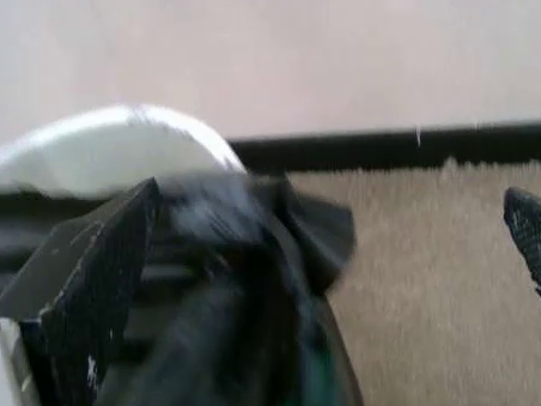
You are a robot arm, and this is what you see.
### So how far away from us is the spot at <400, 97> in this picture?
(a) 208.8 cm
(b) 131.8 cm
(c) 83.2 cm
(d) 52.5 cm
(d)

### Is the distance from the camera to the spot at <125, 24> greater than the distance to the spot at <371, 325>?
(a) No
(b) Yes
(b)

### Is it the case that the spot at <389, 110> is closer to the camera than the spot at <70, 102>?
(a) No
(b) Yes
(b)

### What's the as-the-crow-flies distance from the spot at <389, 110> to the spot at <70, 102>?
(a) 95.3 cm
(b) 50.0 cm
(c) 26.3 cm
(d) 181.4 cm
(b)

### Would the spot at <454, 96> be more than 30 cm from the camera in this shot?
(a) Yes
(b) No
(a)

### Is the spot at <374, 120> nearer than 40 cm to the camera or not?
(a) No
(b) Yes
(a)

